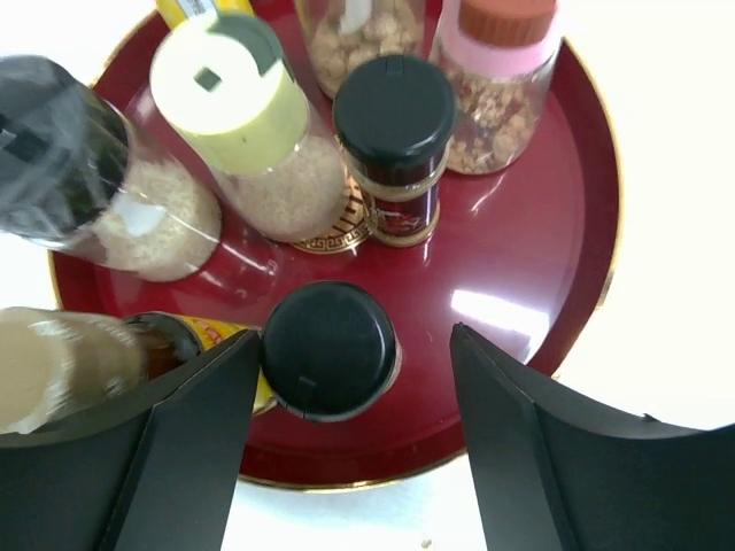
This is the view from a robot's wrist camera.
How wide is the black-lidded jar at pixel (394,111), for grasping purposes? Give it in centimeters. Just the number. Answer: 3.4
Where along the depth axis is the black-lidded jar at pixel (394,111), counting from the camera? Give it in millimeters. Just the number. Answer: 145
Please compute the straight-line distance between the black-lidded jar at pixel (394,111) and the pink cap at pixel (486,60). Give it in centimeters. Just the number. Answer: 5.0
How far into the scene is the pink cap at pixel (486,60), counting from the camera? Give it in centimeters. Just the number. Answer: 16.7
